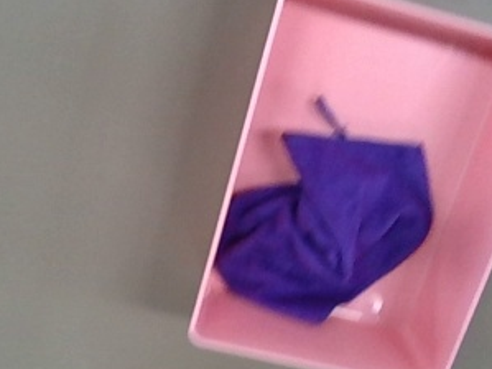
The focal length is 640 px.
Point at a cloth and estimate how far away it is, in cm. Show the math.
Position in the image: (333, 224)
Edges: (257, 304), (391, 142)
Size in pixels = sqrt((391 - 257)^2 + (304 - 142)^2) = 210 px
Physical size ≈ 20.6 cm
Depth = focal length * physical size / size in pixels = 640 * 20.6 / 210 = 62.8 cm
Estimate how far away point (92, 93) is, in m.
0.594
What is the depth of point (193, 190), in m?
0.627
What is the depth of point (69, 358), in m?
0.683
